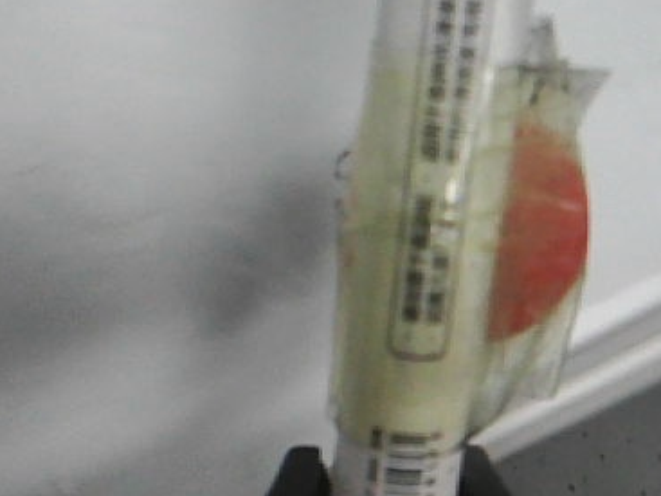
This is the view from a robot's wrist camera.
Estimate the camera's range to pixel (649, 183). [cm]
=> It's about 18.5 cm away.
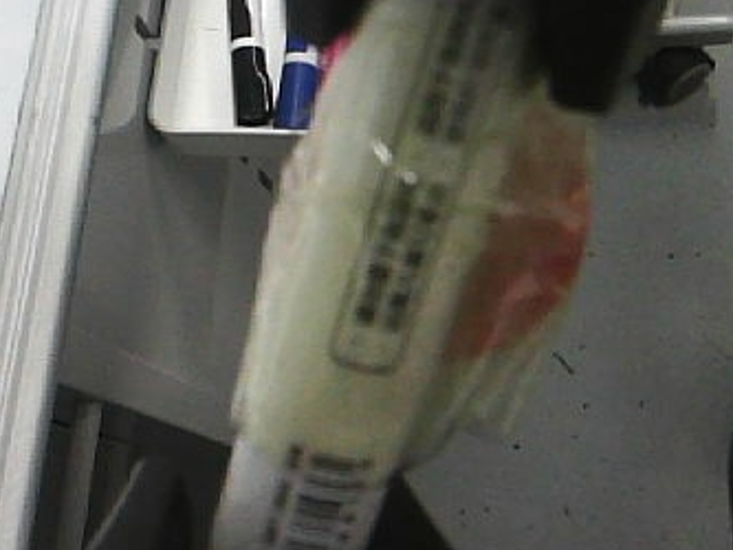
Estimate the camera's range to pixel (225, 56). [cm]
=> It's about 44.5 cm away.
